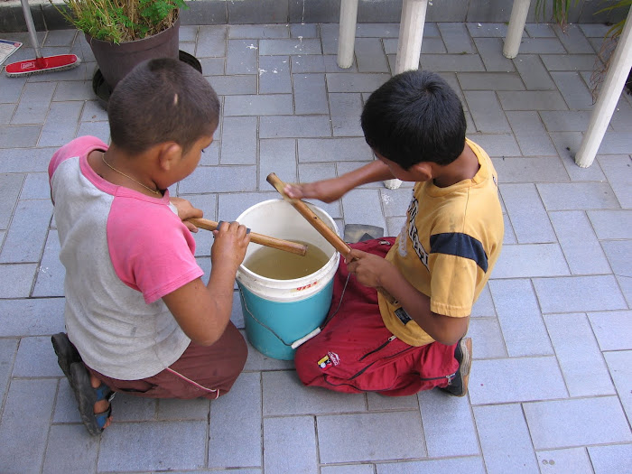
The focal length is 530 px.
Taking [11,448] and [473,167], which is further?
[11,448]

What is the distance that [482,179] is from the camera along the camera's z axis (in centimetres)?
153

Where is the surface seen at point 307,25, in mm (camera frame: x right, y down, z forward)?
(-65, -1604, 4004)

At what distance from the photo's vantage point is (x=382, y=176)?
81.0 inches

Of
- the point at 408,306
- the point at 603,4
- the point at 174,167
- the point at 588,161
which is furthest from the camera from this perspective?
the point at 603,4

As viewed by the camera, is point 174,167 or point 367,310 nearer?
point 174,167

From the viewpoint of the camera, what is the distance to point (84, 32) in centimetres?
306

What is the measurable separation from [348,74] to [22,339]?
2.51 meters

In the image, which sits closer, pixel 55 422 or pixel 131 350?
pixel 131 350

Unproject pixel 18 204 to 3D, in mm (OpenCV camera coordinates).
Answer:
(-1566, -171, 2775)

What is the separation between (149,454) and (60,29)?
3.28m

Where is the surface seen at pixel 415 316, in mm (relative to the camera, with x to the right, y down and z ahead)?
(312, 249, 1649)

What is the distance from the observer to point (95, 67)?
359 cm

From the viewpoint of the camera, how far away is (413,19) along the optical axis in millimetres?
2547

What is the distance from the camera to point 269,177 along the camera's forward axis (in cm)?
191

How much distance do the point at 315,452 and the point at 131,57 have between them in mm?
2381

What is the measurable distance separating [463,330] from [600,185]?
1.91 m

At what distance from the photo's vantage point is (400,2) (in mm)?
3963

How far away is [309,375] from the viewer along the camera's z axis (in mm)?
2080

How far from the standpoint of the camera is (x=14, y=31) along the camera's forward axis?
388 cm

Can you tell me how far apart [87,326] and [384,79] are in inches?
102

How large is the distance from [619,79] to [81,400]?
293 cm

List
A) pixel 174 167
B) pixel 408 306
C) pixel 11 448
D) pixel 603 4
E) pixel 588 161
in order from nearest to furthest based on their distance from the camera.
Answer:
pixel 174 167 → pixel 408 306 → pixel 11 448 → pixel 588 161 → pixel 603 4
